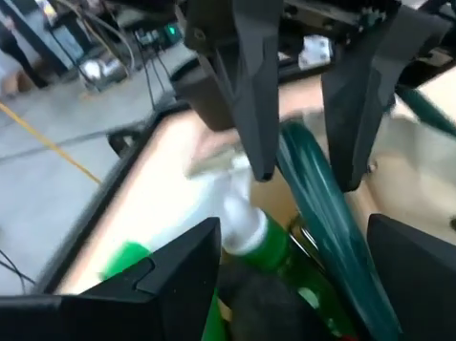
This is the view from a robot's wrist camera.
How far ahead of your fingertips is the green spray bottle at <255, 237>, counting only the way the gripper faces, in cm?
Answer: 2.7 centimetres
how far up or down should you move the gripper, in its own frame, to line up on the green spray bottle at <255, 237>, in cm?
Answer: down by 2.1 centimetres
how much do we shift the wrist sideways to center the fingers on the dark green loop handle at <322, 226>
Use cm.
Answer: right by 1.3 centimetres
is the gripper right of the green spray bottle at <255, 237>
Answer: yes
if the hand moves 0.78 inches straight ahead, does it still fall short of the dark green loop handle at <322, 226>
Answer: no
